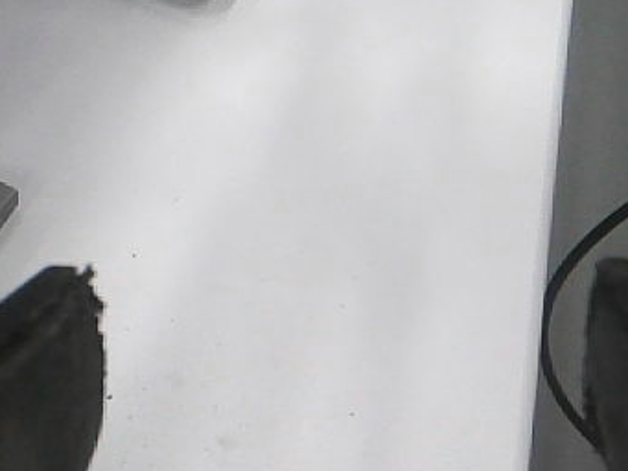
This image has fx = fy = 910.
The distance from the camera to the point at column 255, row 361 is 0.347 metres.
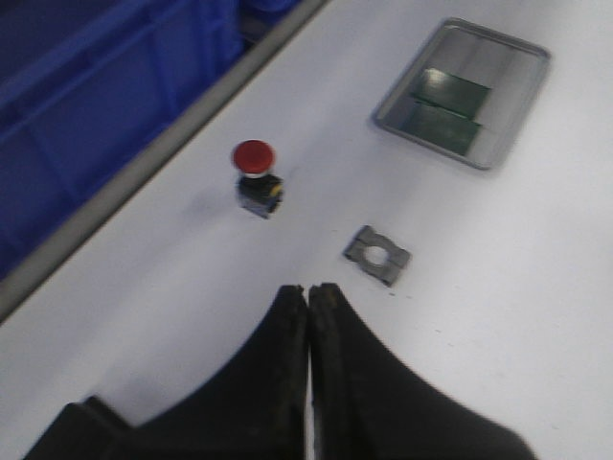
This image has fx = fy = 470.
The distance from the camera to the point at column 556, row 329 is 0.413 metres.
